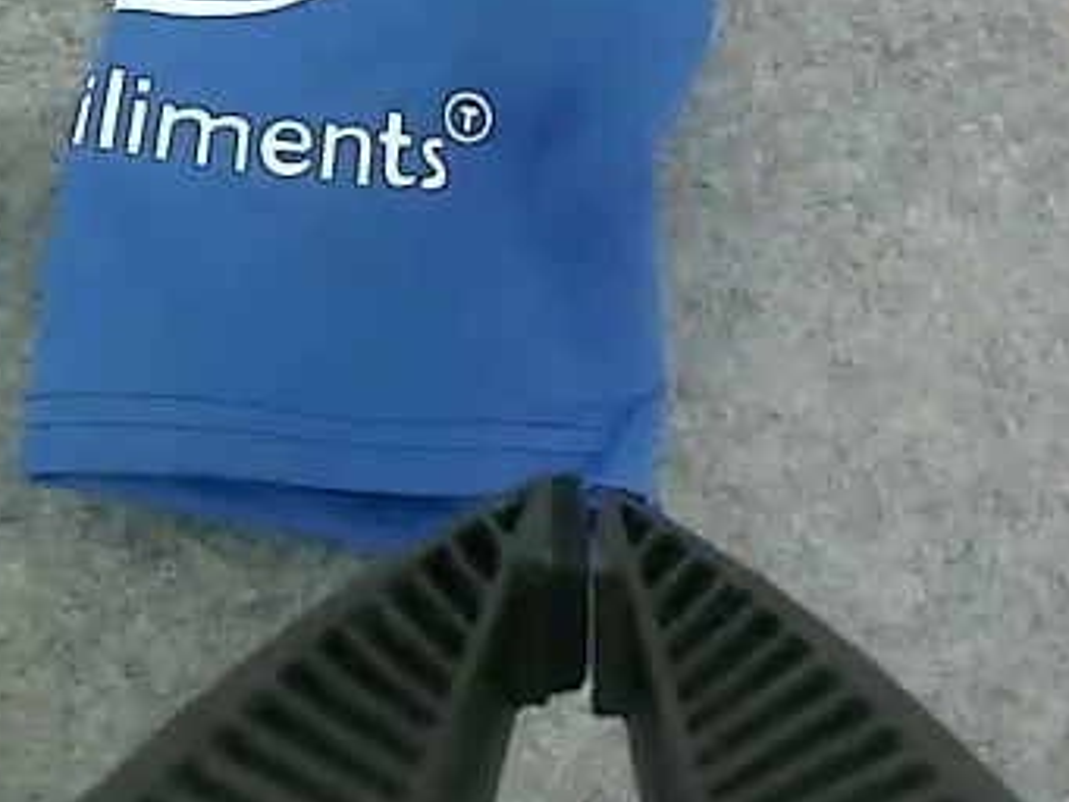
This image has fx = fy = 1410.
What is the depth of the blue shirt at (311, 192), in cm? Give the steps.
Real size ≈ 13.2 cm
Endpoints: (66, 142), (656, 264)
Size in the image = √((656 - 66)² + (264 - 142)²) = 602 px
Depth = focal length · real size / size in the image = 1410 · 13.2 / 602 = 30.9 cm
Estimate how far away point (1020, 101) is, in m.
0.43
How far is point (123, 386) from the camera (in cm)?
29.2
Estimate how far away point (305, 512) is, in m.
0.30
